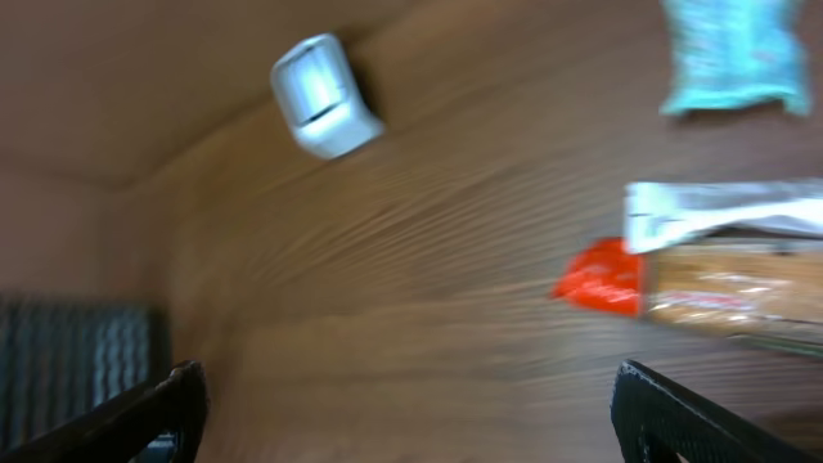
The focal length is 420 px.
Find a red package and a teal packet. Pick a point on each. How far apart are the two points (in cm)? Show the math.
Red package: at (598, 284), depth ≈ 31.5 cm
Teal packet: at (738, 50), depth ≈ 31.5 cm
Difference in the image plane ≈ 20.8 cm
Depth difference = 31.5 - 31.5 = 0.0 cm
Total distance = √(difference in the image plane² + depth difference²) = √(20.8² + 0.0²) = 20.8 cm
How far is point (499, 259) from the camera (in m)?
0.42
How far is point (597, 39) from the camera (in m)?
0.40
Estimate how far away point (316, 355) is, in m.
0.55
